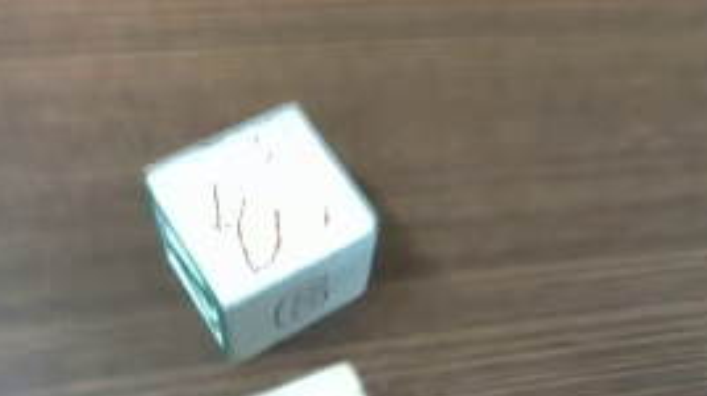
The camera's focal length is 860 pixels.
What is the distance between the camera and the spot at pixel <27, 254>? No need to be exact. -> About 18 cm
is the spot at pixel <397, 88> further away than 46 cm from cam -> No
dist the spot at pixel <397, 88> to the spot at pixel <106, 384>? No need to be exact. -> About 9 cm
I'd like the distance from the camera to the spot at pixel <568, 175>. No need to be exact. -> About 20 cm
